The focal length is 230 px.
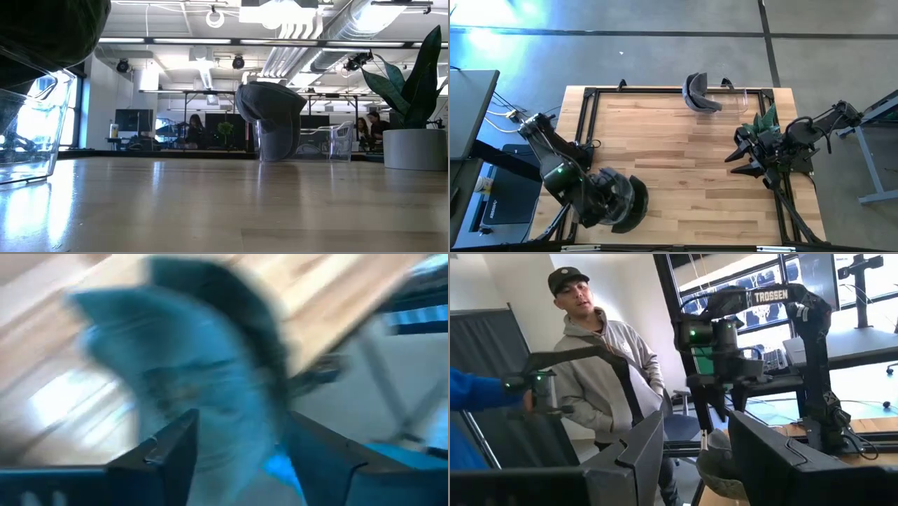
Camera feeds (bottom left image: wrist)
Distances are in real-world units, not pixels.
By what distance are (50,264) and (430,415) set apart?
2.723 meters

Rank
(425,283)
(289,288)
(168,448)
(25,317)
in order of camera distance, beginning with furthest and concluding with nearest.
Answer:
(425,283), (289,288), (25,317), (168,448)

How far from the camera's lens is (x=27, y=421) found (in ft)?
0.968

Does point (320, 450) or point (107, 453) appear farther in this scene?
point (107, 453)

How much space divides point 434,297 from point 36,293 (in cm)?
80.4

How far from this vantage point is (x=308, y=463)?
83 millimetres

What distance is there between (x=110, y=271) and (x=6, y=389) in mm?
201

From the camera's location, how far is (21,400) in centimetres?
29.0

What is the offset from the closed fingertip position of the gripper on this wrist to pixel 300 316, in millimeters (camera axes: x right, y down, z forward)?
(130, -142, 312)

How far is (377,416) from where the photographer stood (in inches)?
71.63

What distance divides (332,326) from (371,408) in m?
1.657

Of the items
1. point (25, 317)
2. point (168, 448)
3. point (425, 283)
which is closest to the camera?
point (168, 448)

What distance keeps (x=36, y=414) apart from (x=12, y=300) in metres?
0.145

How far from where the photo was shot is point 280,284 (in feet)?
1.300

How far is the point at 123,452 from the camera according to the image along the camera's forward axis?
0.343 meters

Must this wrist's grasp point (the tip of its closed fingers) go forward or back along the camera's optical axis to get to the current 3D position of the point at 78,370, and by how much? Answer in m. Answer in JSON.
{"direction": "forward", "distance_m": 0.198}

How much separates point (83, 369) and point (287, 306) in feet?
1.126

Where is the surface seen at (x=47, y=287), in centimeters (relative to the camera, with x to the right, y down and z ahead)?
(-22.5, -11.9, 28.3)

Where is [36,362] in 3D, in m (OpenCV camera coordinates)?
(-0.245, -0.025, 0.290)

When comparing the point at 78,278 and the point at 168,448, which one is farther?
the point at 78,278

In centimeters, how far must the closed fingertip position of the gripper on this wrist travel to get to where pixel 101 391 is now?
28.2

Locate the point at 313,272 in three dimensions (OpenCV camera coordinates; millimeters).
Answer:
(162, -204, 418)

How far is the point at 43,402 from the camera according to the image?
0.980 ft

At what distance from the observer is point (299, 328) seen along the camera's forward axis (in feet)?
1.391

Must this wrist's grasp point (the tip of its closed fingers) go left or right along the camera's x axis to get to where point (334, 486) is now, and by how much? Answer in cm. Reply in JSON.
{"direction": "right", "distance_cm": 2.3}

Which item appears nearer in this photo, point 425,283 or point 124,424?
point 124,424

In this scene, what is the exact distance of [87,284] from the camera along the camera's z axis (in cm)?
29.7
